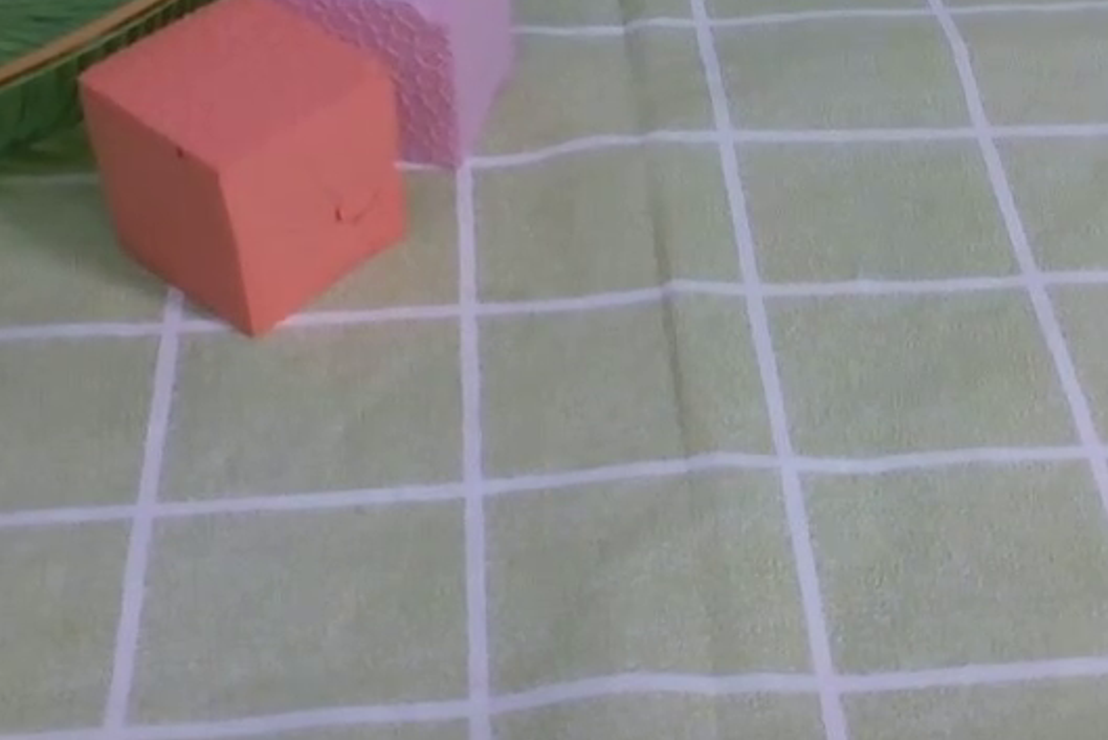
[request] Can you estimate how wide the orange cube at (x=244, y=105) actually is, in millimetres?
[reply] About 57 millimetres across.
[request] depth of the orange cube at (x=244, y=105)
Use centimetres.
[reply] The orange cube at (x=244, y=105) sits about 31.5 centimetres away.
